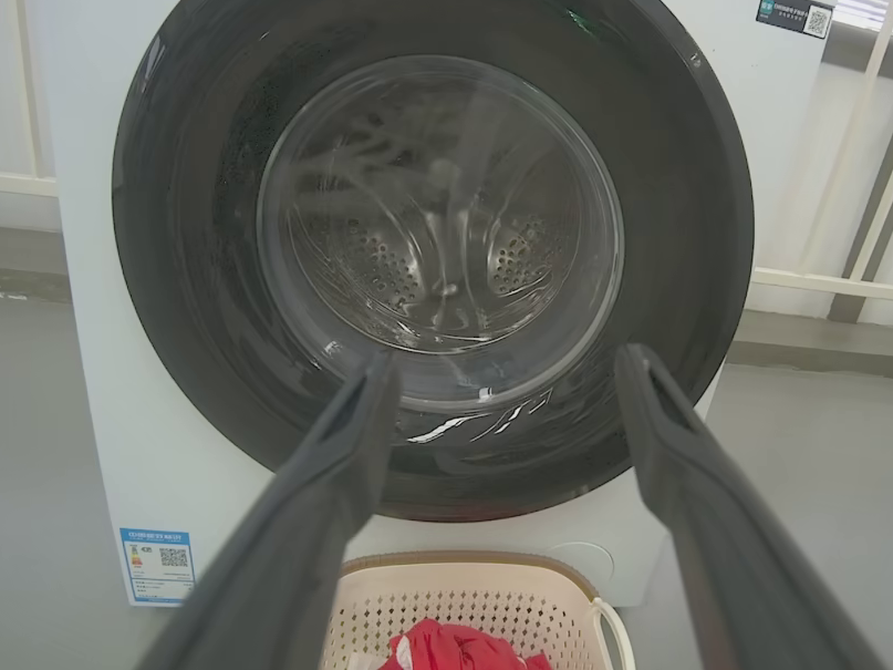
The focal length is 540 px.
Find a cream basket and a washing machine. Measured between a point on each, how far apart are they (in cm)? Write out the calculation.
Cream basket: at (519, 597), depth ≈ 59.0 cm
Washing machine: at (425, 95), depth ≈ 44.2 cm
Offset in the image plane ≈ 50.3 cm
Depth offset = 59.0 - 44.2 = 14.8 cm
Total distance = √(offset in the image plane² + depth offset²) = √(50.3² + 14.8²) = 52.4 cm
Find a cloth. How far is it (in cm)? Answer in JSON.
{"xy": [440, 649], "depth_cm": 46.9}
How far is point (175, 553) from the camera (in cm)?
55.8
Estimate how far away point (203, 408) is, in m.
0.463
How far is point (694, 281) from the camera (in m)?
0.477
